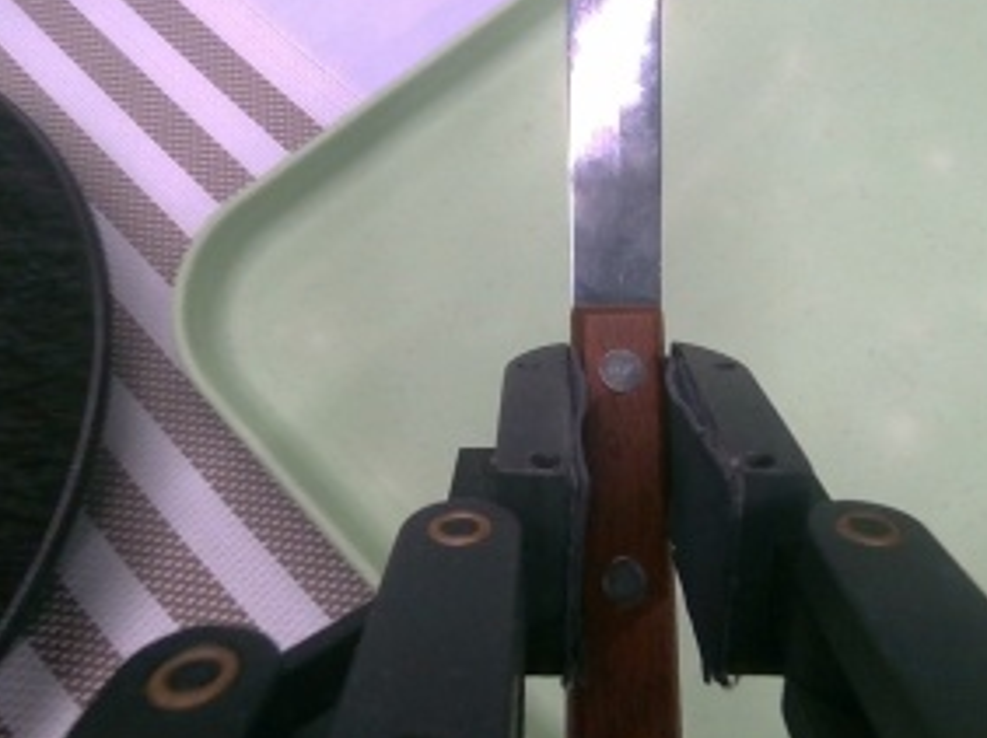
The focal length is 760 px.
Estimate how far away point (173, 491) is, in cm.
16.6
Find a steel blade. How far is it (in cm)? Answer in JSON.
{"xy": [607, 232], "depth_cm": 9.8}
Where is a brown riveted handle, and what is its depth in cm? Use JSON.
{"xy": [621, 697], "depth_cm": 8.5}
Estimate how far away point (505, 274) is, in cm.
18.5
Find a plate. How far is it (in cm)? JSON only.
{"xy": [978, 127], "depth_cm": 20.7}
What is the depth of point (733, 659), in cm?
7.5
